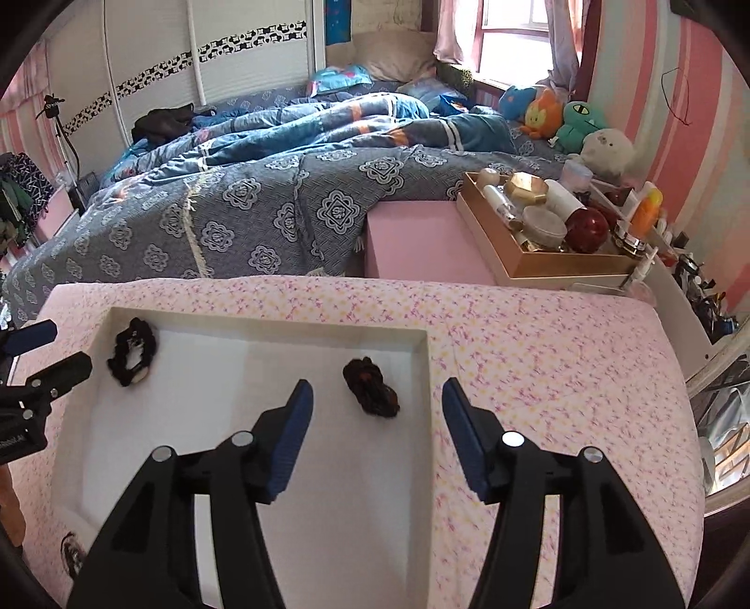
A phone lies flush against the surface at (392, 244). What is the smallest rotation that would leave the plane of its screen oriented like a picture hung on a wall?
Around 89 degrees.
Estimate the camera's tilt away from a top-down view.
Around 38 degrees.
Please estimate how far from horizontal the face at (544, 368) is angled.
Around 0 degrees.
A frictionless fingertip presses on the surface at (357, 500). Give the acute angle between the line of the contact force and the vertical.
Around 1 degree.
